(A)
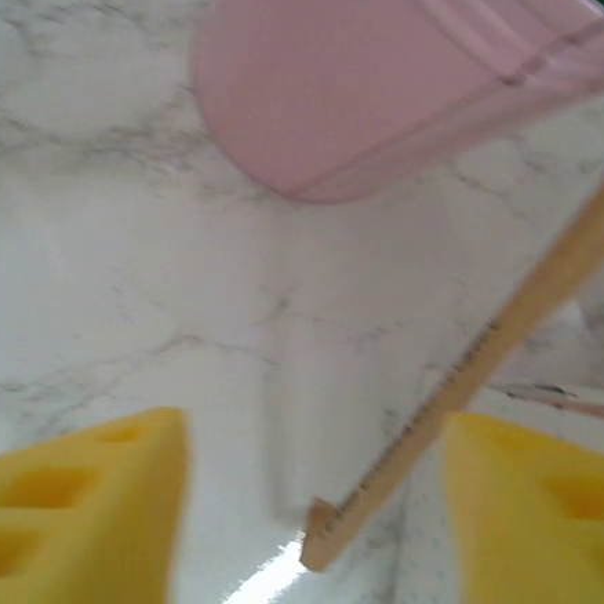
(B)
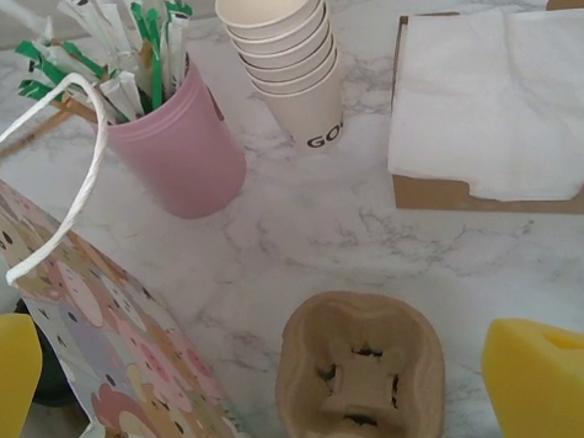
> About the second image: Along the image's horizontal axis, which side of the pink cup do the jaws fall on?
Right.
